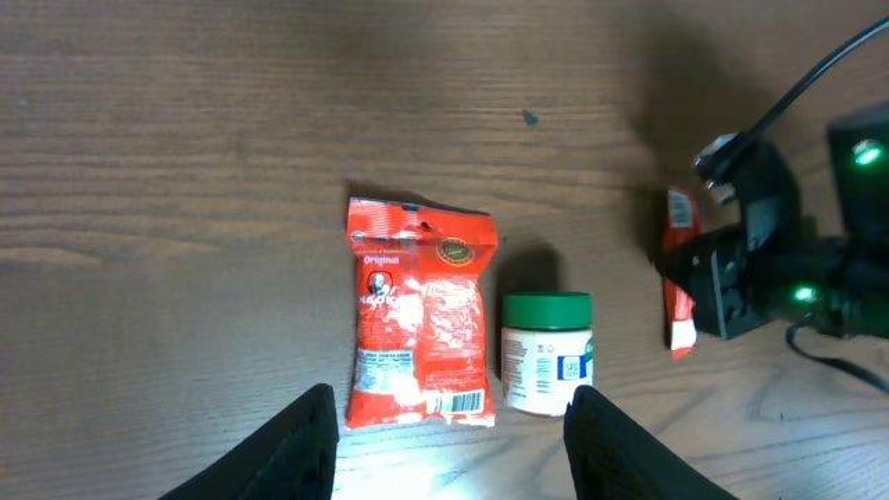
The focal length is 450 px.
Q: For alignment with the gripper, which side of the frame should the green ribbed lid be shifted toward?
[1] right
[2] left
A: 2
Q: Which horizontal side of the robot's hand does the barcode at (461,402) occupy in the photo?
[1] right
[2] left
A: 1
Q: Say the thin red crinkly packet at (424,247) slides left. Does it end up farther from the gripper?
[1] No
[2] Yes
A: 2
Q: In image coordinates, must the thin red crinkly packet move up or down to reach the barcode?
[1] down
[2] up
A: 1
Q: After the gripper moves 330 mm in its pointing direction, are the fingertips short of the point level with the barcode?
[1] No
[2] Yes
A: 1
